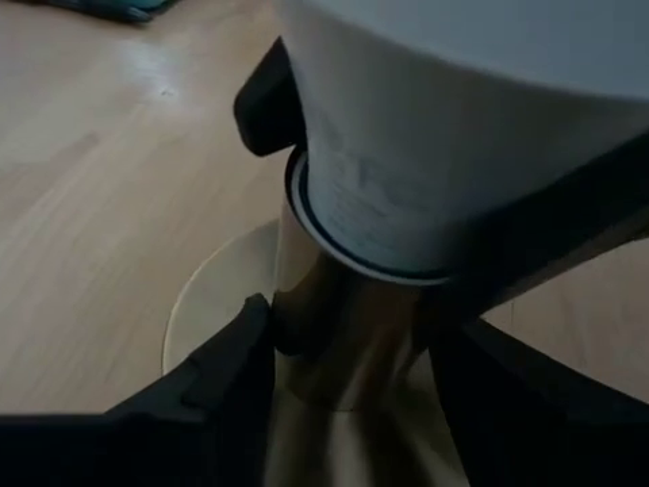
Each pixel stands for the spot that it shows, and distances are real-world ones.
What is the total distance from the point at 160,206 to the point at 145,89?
3.66 inches

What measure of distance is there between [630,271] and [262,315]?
16.0cm

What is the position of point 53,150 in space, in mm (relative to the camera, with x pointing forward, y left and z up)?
(192, 122, 42)

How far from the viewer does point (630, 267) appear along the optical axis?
17.9cm

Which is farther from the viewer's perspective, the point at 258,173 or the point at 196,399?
the point at 258,173

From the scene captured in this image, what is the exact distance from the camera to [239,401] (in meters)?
0.07

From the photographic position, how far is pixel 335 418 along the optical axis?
11.6 cm

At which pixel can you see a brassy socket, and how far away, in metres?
(350, 325), 0.086 metres

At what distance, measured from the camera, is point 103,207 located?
6.79 inches

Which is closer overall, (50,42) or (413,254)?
(413,254)

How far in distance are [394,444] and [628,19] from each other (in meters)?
0.10

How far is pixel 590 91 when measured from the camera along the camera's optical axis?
0.04 meters

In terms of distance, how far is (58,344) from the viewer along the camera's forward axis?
5.24 inches

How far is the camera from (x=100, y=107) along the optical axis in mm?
218

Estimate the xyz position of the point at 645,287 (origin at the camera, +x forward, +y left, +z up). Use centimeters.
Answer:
(17.2, -12.5, -1.7)

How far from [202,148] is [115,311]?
9.2 centimetres

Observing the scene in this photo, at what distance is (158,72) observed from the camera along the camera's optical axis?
246 millimetres

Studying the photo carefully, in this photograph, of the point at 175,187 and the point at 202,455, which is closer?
the point at 202,455
